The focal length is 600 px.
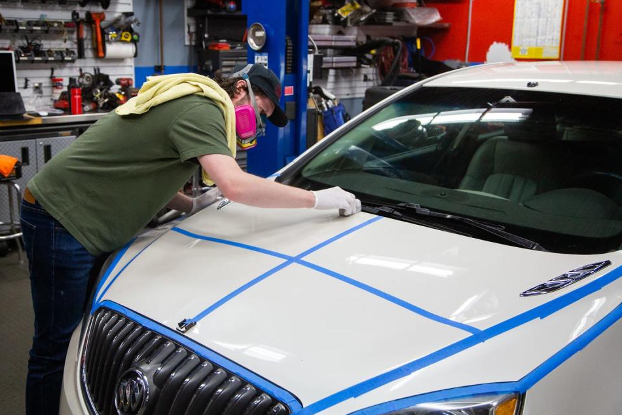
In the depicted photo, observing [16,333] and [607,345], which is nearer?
[607,345]

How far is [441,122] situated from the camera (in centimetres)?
240

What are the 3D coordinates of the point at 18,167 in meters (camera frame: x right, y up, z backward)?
(-2.04, 0.28, -4.19)

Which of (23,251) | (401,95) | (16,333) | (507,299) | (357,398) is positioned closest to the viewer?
(357,398)

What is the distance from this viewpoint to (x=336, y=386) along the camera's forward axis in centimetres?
124

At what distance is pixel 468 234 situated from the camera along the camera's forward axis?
1803 mm

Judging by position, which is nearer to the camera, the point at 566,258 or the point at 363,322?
the point at 363,322

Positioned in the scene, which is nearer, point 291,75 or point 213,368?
point 213,368

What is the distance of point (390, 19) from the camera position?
7.51 metres

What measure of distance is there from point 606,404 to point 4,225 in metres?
4.49

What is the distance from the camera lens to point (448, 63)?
24.7 ft

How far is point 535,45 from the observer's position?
22.9 ft

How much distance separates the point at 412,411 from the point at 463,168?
1224 millimetres

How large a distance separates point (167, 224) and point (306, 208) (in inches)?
21.8

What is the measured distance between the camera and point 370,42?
287 inches

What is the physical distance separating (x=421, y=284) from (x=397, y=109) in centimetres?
122

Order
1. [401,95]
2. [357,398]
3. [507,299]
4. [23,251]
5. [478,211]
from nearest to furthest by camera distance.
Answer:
[357,398] → [507,299] → [478,211] → [401,95] → [23,251]

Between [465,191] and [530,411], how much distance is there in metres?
0.99

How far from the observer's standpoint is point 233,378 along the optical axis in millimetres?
1316

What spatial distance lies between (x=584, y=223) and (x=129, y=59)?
5.28 meters

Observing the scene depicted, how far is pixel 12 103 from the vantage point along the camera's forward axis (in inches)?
186

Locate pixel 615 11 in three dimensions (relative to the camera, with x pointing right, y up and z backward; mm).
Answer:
(3197, 2054, -6305)

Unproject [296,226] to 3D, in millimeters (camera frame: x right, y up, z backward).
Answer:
(-46, -62, -1962)
